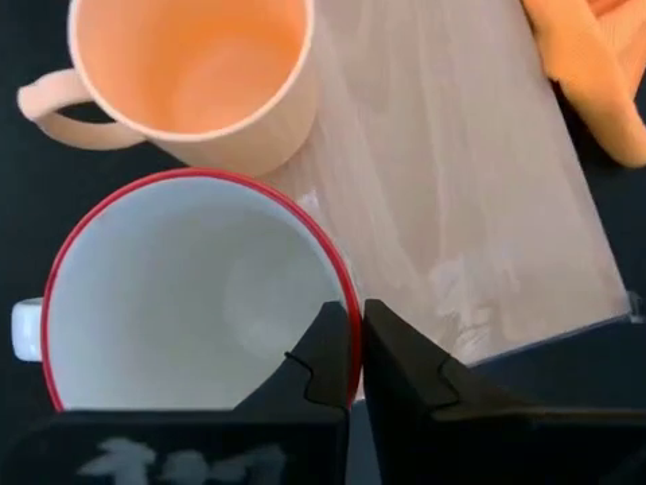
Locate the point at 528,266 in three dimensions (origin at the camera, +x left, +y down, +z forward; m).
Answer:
(-0.111, 0.013, 0.238)

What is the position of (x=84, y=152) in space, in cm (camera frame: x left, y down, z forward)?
(16.2, -6.0, 28.8)

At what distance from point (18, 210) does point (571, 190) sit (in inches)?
13.59

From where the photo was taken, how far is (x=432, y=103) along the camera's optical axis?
0.798ft

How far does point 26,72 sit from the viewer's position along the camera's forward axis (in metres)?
0.295

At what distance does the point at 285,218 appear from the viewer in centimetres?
11.3

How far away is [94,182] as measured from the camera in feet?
0.940

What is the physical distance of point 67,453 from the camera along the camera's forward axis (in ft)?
0.114

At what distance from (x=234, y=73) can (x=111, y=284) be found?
0.485ft

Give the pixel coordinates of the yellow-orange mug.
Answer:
[201, 68]

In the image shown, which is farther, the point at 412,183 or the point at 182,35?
the point at 412,183

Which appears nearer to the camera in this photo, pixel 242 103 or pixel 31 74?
pixel 242 103

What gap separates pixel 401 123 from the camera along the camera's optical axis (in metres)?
0.243

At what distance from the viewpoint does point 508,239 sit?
0.784 ft

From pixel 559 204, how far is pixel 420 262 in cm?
8.2

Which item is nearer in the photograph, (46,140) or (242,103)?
(242,103)

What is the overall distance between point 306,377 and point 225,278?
82 mm

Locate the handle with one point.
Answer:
(27, 330)

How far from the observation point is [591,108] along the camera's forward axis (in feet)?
0.762
